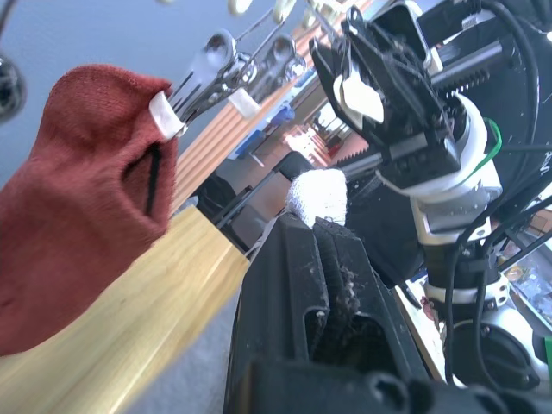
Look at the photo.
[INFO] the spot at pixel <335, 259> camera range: 7 centimeters
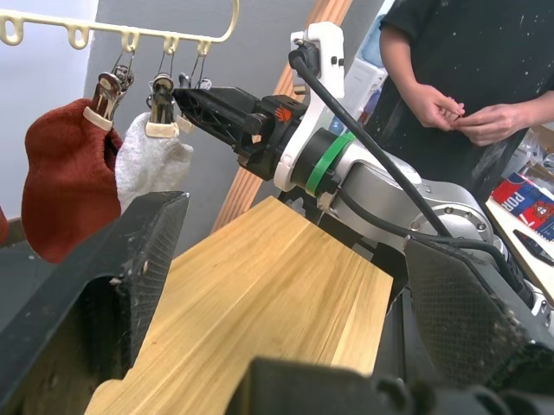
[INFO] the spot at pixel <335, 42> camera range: 21 centimeters
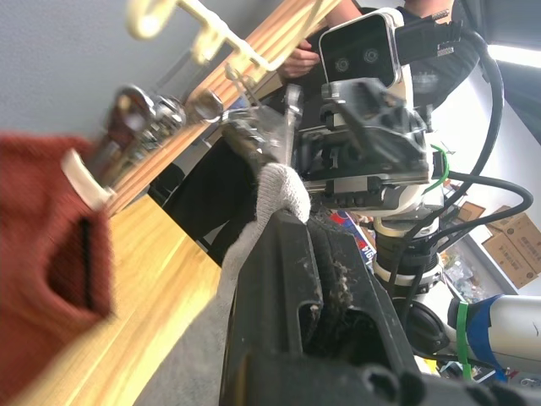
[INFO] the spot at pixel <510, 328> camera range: 27 centimeters
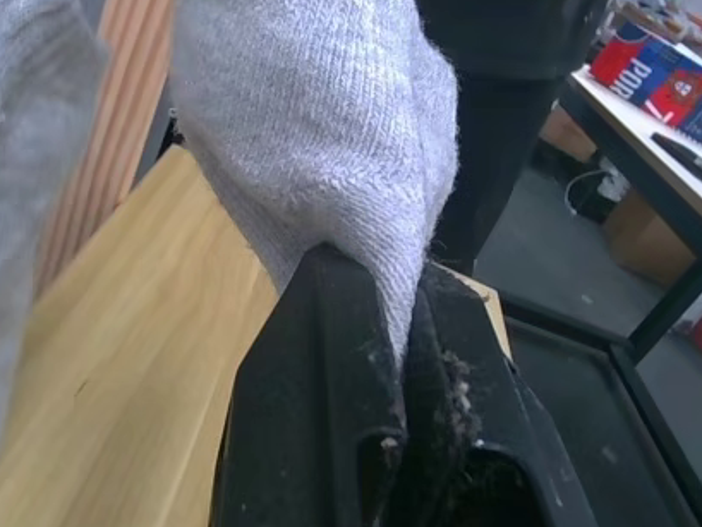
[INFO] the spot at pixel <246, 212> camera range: 9 centimeters
